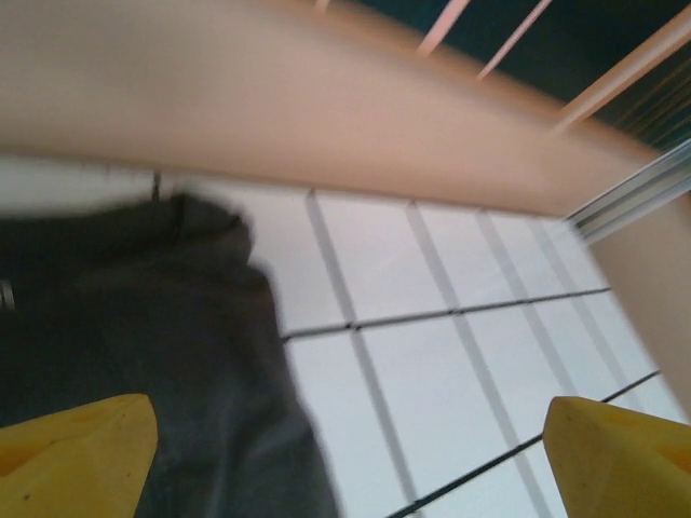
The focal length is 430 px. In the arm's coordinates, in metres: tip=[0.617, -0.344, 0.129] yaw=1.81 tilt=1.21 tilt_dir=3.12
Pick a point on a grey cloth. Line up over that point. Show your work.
Grey cloth: at (143, 299)
Going straight down, the gripper lands at: (191, 492)
Offset right in the picture ≈ -0.039 m
Offset up in the picture ≈ 0.074 m
Picture right, in the arm's axes = (cos(yaw), sin(yaw)) = (cos(1.81), sin(1.81)) = (-0.237, 0.972)
Picture up, in the arm's axes = (-sin(yaw), cos(yaw)) = (-0.972, -0.237)
Move = offset right × picture right + offset up × picture up = -0.039 × (-0.237, 0.972) + 0.074 × (-0.972, -0.237) = (-0.063, -0.055) m
Target = tip + move = (0.617, -0.344) + (-0.063, -0.055) = (0.554, -0.399) m
Distance to move = √((-0.063)² + (-0.055)²) = 0.084 m
Already lined up (within 0.02 m)? 0.084 ≥ 0.02, so no
